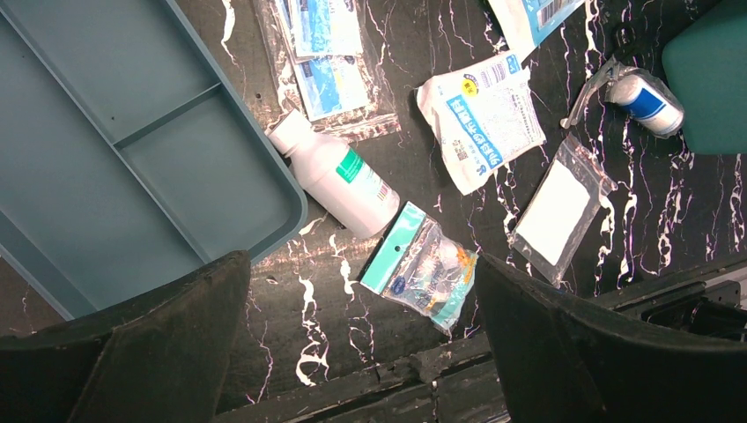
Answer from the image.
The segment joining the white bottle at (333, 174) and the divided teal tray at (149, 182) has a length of 12.2 cm.
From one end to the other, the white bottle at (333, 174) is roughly 9.9 cm.
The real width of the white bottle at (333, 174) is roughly 4.1 cm.
